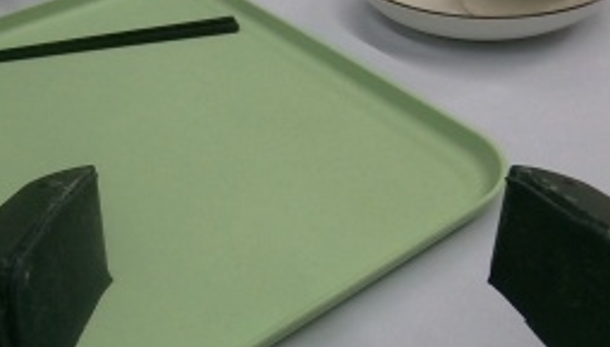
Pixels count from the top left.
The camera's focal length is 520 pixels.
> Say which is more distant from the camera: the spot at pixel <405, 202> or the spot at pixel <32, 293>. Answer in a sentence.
The spot at pixel <405, 202> is the more distant one.
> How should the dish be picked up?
Gently by its rim, keeping it level.
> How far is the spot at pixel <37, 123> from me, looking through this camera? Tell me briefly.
12.3 inches or so.
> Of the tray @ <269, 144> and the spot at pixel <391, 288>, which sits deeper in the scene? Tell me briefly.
Looks like the tray @ <269, 144>.
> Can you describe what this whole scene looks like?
A light green tray with a raised rim lies on a pale surface, with something dark and thin resting on it. Part of a pale dish with a dark line around its rim shows at the top right. Two dark gripper fingers come in from the left and right sides.
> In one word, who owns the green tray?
Unknown
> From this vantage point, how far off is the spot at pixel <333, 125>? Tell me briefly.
Depth: 11.6 inches.
